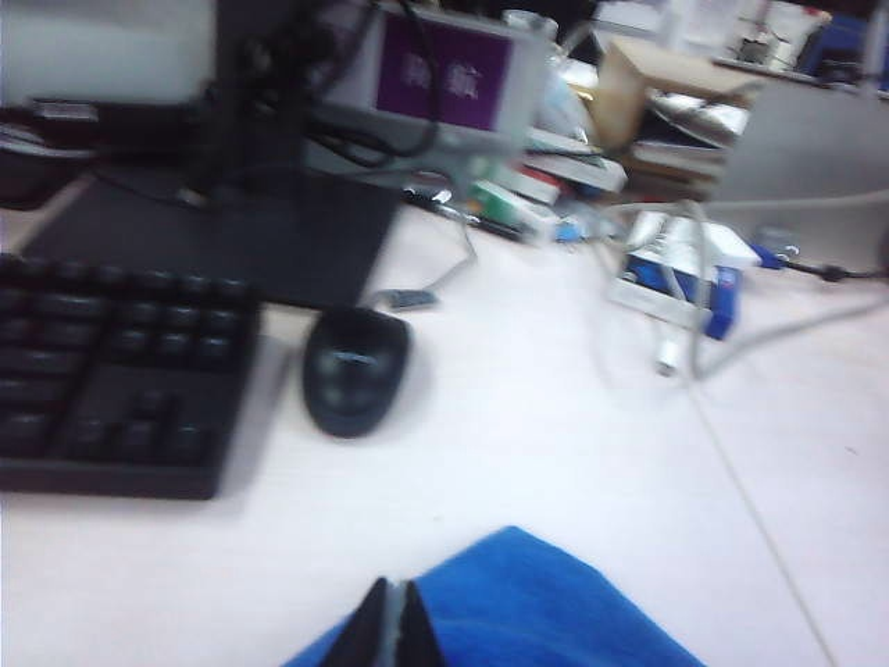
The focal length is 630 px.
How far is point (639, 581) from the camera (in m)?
0.299
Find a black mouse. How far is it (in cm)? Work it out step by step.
Location: (354, 368)
Edges: (304, 356), (398, 388)
Size in pixels = sqrt((398 - 304)**2 + (388 - 356)**2) = 99 px
True size ~ 5.4 cm
Depth = focal length * true size / size in pixels = 630 * 5.4 / 99 = 34.4 cm
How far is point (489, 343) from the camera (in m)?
0.439
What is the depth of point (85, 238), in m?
0.435
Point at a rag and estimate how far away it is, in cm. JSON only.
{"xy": [528, 612], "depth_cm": 23.9}
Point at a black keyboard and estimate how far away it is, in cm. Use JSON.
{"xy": [118, 389], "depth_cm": 30.0}
